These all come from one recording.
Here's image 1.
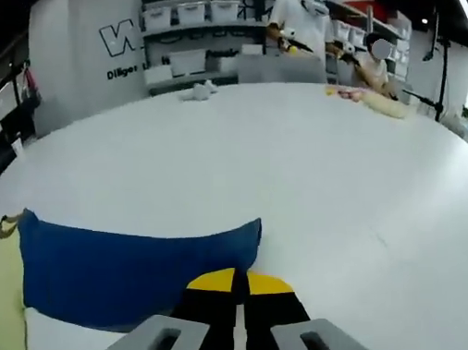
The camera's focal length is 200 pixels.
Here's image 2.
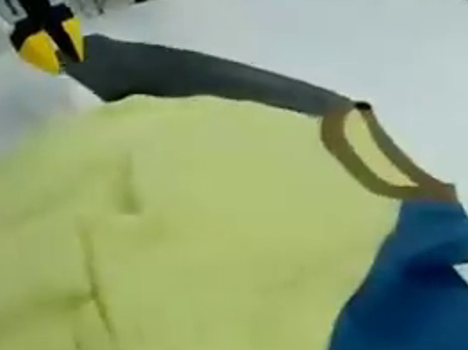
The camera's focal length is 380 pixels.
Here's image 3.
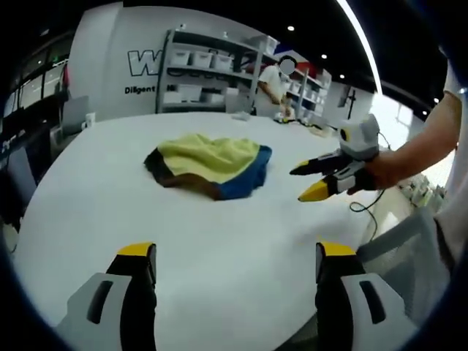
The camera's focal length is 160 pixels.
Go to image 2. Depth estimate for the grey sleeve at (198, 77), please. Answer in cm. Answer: 40.4 cm
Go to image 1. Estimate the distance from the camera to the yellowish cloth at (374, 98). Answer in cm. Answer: 74.5 cm
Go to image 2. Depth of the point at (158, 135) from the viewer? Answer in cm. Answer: 32.3 cm
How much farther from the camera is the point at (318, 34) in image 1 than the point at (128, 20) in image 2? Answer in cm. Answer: 30.1 cm
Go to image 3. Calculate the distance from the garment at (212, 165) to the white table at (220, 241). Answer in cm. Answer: 19.8 cm
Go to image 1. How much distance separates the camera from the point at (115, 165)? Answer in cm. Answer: 34.8 cm
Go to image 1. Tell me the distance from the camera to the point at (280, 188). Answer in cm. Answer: 26.9 cm
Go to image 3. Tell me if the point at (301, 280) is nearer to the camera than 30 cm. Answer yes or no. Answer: yes
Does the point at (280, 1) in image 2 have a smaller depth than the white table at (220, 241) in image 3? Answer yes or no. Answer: no
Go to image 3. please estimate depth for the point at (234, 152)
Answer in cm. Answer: 38.9 cm
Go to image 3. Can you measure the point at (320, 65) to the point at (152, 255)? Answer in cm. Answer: 583.8 cm
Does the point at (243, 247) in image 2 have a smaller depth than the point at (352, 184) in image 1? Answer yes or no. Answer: yes
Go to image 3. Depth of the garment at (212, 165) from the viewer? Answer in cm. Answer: 36.6 cm
